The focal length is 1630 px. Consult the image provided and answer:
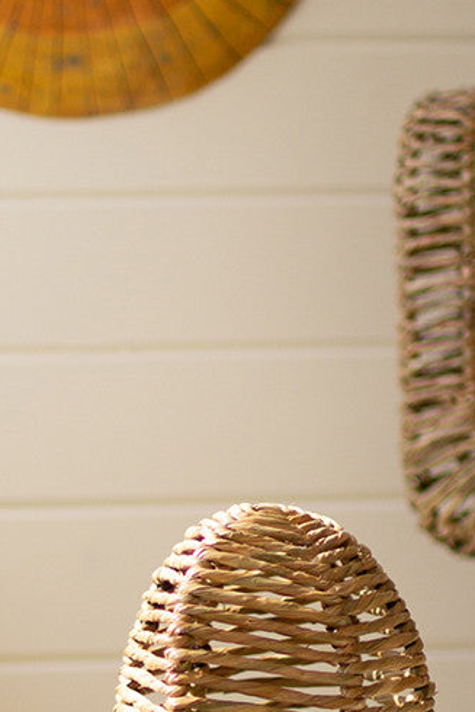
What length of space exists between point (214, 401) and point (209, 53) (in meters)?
0.37

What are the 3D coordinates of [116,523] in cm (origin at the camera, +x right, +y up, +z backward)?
(-13, -18, -174)

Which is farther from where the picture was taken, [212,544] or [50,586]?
[50,586]

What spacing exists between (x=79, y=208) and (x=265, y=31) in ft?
0.88

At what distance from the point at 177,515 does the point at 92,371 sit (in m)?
0.18

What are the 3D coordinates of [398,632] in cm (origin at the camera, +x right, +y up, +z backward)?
(5, -9, -54)

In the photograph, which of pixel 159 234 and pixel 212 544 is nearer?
pixel 212 544

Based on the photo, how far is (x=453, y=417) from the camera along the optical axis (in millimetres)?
1019

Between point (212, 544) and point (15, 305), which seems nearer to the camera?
point (212, 544)

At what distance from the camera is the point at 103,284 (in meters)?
1.75

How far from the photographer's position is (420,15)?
71.4 inches

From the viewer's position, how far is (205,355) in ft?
5.79

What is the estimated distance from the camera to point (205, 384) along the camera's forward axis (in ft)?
5.78

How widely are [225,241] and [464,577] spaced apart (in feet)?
1.46

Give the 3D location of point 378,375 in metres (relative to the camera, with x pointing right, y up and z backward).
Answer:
(0.15, -0.02, -1.79)

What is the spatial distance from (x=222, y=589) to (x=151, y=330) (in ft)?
4.05

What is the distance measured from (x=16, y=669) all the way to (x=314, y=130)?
0.66m

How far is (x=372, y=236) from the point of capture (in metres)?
1.81

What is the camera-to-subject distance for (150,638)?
537mm

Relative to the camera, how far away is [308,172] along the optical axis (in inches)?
70.6

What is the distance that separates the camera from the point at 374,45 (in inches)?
71.2
